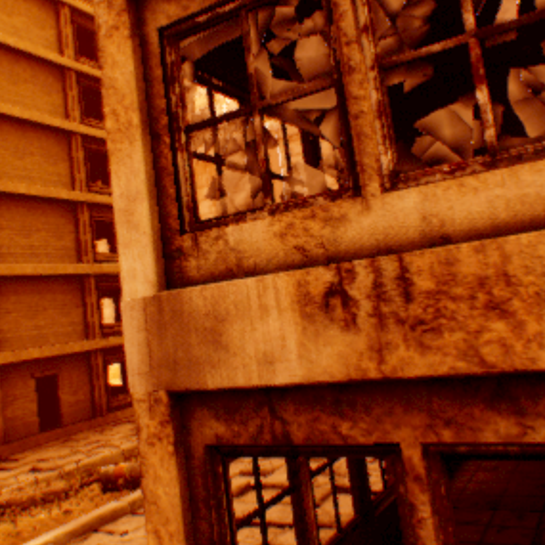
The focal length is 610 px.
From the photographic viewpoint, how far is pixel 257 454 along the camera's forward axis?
163 inches

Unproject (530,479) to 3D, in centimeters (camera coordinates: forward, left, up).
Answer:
(915, -367, -292)

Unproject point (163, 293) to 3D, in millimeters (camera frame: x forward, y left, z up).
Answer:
(4256, 770, -134)

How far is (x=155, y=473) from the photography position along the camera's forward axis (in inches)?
169

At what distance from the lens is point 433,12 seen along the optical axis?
621cm

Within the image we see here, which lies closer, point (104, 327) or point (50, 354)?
point (50, 354)

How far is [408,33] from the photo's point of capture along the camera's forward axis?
21.8 ft

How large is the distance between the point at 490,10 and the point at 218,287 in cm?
453

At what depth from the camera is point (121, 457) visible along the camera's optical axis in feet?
60.9

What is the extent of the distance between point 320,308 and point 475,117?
26.3 ft

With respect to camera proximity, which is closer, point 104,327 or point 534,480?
point 534,480

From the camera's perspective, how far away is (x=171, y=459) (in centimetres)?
424

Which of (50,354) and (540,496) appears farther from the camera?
(50,354)

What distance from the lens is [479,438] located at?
11.1 feet

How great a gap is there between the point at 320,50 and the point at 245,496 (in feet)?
26.1

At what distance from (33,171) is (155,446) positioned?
22.0m

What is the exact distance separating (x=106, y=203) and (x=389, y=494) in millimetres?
21671

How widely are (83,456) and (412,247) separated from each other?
58.7ft

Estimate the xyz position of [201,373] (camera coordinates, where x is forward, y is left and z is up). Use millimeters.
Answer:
(4104, 481, -660)

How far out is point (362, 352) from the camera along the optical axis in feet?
11.7

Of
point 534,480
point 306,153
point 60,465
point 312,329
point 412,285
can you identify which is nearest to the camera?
point 412,285

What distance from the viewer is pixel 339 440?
3.77 metres

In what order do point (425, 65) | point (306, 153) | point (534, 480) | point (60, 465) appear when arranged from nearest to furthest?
point (306, 153) < point (425, 65) < point (534, 480) < point (60, 465)
